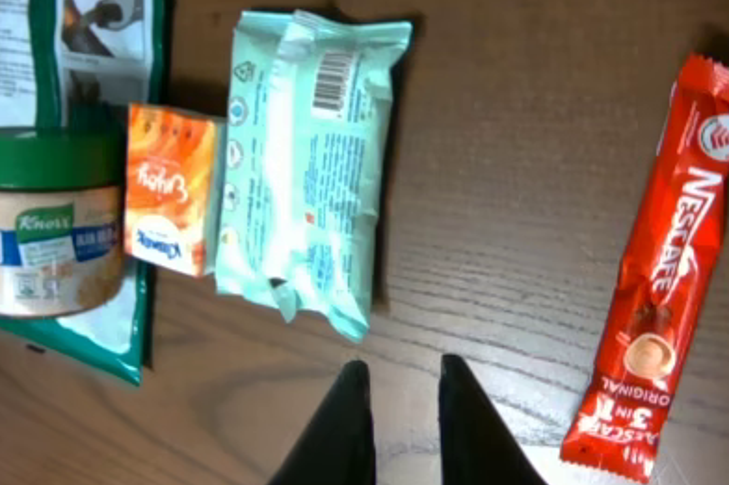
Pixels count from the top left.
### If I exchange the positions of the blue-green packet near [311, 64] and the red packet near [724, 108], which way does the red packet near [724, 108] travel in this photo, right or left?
left

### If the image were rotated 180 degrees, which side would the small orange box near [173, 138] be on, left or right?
right

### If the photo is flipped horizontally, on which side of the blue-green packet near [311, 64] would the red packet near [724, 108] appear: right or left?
left

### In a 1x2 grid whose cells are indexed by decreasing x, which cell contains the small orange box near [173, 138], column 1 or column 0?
column 1

